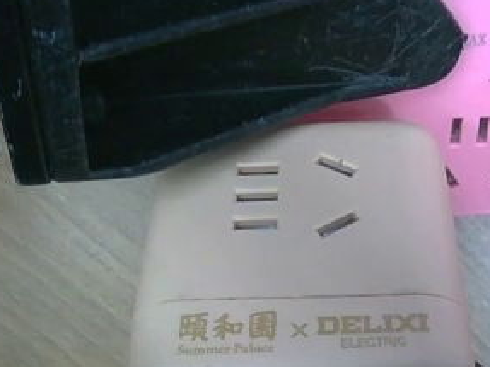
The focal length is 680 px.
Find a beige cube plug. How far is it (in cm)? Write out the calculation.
Position in the image: (303, 338)
Edge pixels: (136, 311), (463, 300)
Apparent span = sqrt((463 - 136)^2 + (311 - 300)^2) = 327 px
Actual span: about 5.4 cm
Distance = focal length * actual span / apparent span = 680 * 5.4 / 327 = 11.2 cm
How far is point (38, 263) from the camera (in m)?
0.208
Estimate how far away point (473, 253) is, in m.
0.210
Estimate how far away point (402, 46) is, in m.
0.129
